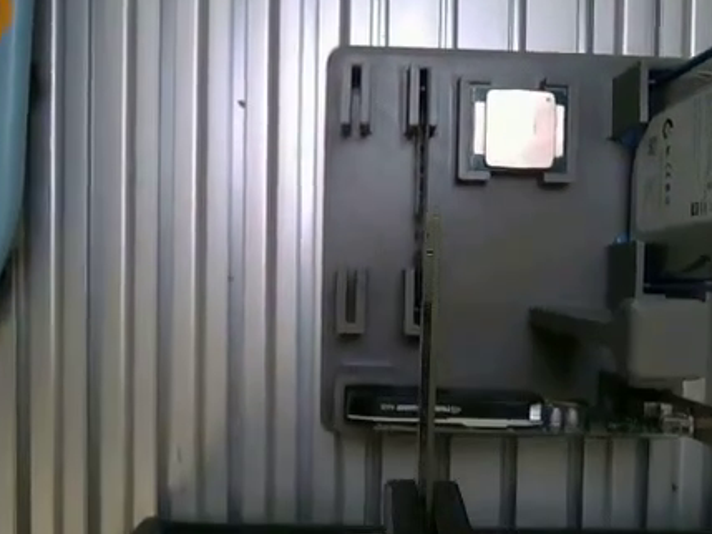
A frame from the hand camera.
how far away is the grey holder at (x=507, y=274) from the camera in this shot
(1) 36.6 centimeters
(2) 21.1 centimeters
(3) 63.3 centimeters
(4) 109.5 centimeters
1
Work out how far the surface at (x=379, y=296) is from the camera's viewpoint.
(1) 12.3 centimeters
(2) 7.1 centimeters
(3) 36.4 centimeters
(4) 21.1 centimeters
3
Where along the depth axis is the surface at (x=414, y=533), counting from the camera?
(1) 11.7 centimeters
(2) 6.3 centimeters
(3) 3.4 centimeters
1
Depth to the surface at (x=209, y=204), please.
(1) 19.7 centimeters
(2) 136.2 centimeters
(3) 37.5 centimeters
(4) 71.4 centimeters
3
